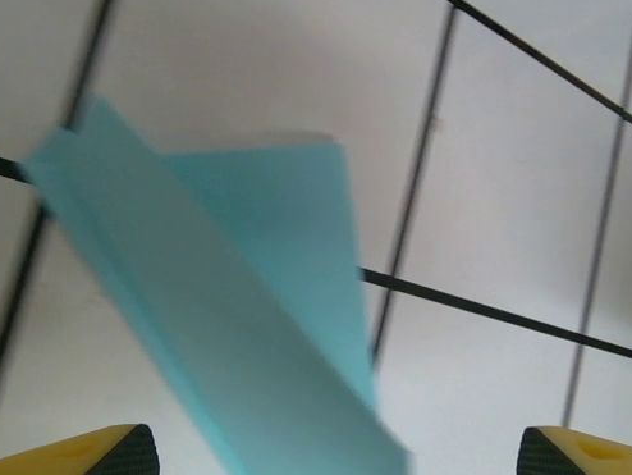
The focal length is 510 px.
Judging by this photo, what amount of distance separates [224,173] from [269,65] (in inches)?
1.33

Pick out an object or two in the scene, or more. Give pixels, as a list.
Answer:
- paper plane (244, 339)

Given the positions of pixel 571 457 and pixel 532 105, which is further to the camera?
pixel 532 105

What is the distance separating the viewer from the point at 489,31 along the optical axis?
7.22 inches

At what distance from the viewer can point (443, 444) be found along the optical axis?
6.71 inches

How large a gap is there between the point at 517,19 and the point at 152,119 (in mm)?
141

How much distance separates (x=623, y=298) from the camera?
0.715 feet

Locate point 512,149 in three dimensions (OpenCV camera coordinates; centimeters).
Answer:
(7.3, -3.3, 18.8)

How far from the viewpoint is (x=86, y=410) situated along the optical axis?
121 mm

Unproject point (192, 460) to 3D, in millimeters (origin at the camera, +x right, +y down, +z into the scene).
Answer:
(-33, 59, 132)

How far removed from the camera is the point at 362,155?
0.519ft

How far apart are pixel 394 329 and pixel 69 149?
106 mm

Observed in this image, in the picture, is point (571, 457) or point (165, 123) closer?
point (571, 457)

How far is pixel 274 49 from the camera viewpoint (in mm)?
146

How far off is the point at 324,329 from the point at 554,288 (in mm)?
104

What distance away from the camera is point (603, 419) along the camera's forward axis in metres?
0.21

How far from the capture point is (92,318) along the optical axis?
0.403 ft

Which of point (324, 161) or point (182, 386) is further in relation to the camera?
point (324, 161)
